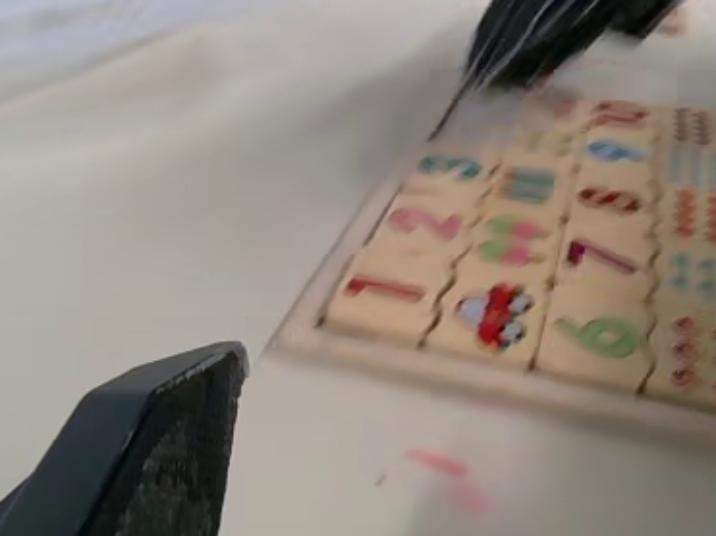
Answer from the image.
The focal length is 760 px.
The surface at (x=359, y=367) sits 0.20 metres from the camera.
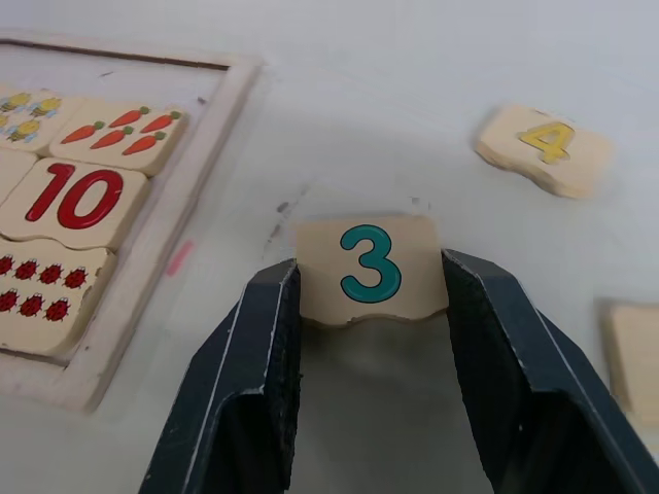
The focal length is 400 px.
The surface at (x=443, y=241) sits 0.11 metres from the camera.
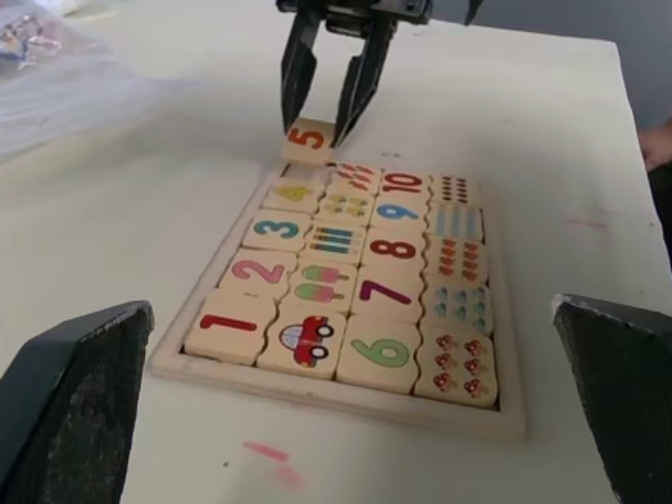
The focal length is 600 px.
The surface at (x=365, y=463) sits 0.19 metres from the camera.
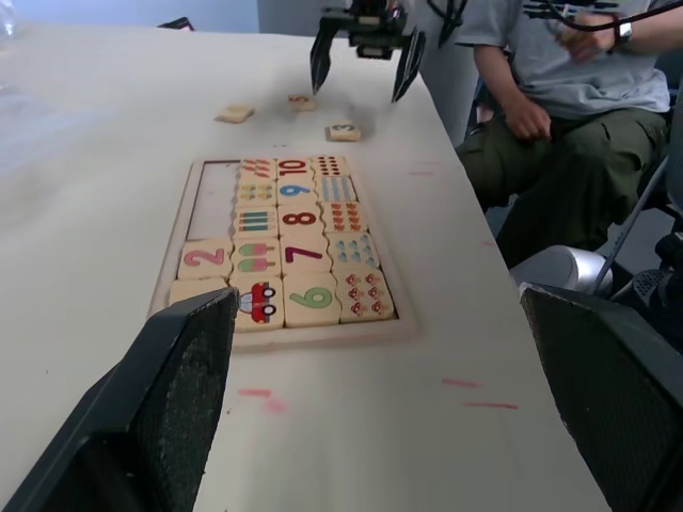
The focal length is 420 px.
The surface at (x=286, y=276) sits 0.23 metres from the camera.
